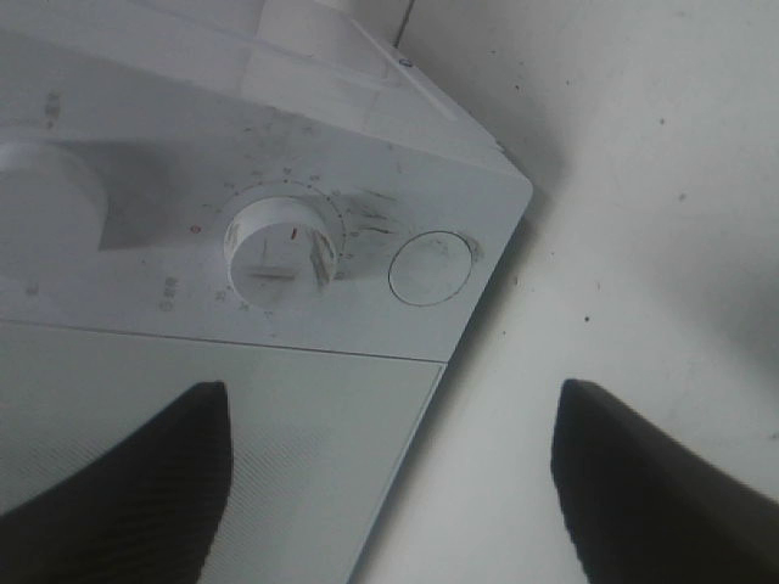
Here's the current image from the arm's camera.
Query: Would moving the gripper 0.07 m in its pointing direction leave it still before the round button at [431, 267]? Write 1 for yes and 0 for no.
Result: 1
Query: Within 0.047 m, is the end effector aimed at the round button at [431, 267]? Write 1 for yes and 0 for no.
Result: 1
